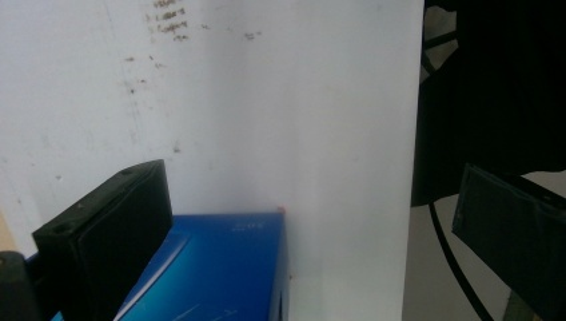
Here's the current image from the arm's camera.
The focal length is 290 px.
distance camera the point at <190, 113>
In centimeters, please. Along the camera's viewing axis, the point at <190, 113> is 30.4 cm out.
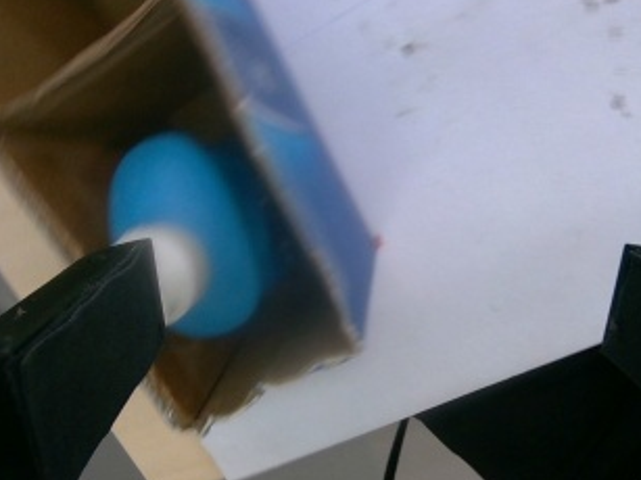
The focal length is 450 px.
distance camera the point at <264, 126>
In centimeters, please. Along the camera's viewing axis, the point at <264, 126> is 17.6 cm out.
